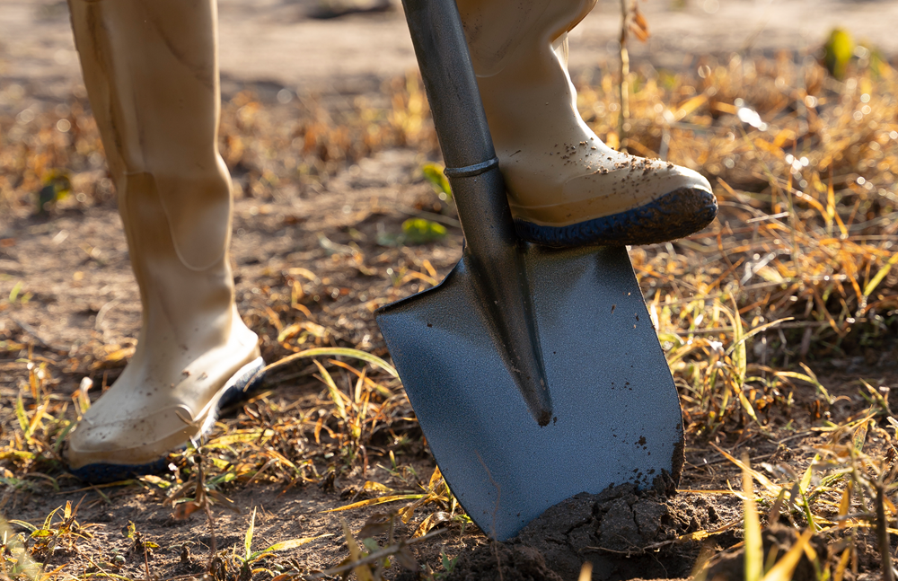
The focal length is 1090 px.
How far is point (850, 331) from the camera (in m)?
1.042
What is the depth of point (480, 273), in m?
0.874
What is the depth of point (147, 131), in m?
0.976
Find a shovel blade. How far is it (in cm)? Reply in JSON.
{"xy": [579, 378], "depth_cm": 84.4}
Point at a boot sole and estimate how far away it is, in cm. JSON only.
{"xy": [631, 224], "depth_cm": 82.3}
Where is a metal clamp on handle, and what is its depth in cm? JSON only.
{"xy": [471, 169], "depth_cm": 85.5}
